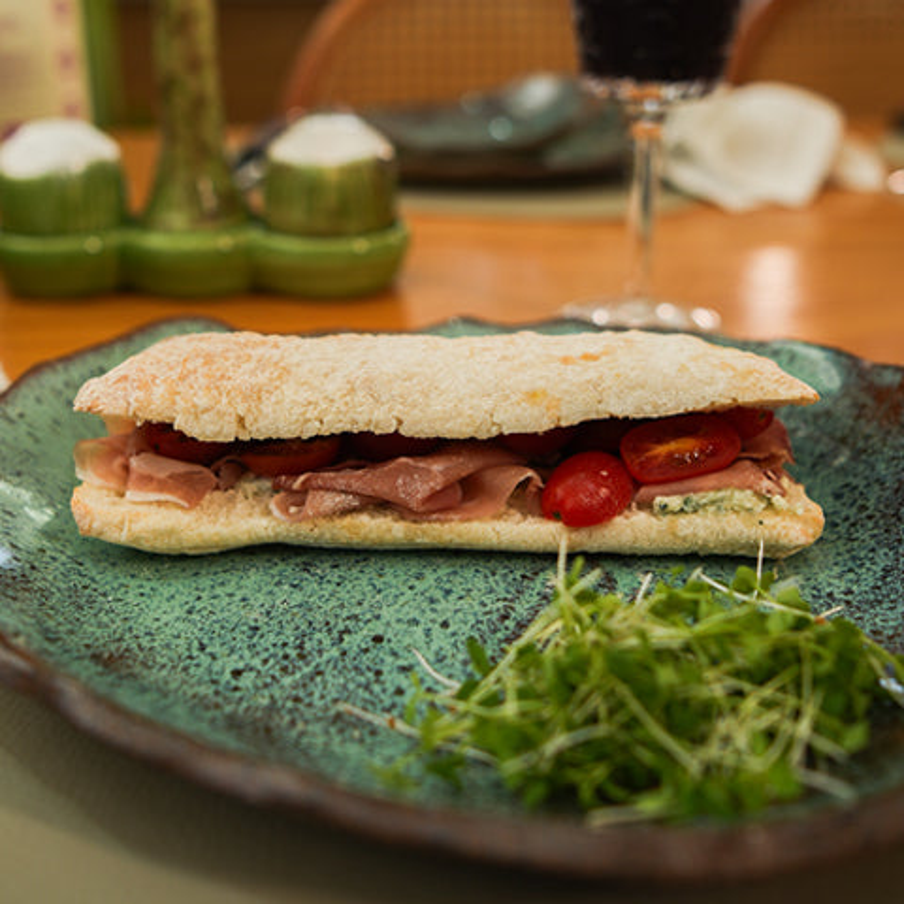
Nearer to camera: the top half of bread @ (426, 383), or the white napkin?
The top half of bread
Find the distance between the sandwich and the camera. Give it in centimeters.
51.0cm
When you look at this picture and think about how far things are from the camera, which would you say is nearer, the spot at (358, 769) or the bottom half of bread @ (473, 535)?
The spot at (358, 769)
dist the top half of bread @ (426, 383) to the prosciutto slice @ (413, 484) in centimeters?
3.0cm
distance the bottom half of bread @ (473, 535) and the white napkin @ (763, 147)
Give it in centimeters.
47.8cm
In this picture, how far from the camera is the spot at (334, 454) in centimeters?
51.1cm
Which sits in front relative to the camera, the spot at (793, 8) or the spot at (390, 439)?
The spot at (390, 439)
